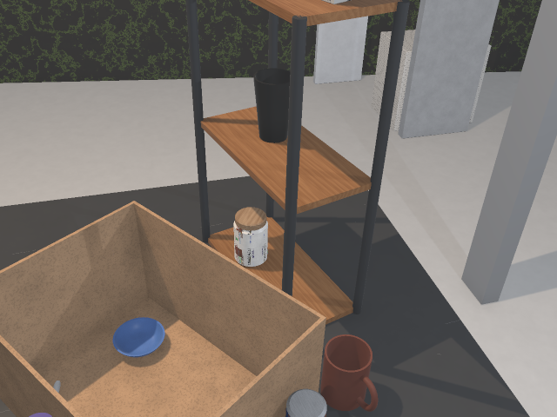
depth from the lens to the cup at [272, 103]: 925 millimeters.
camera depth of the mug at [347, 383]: 836 millimeters.
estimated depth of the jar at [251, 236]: 1074 millimeters.
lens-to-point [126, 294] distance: 1013 millimeters.
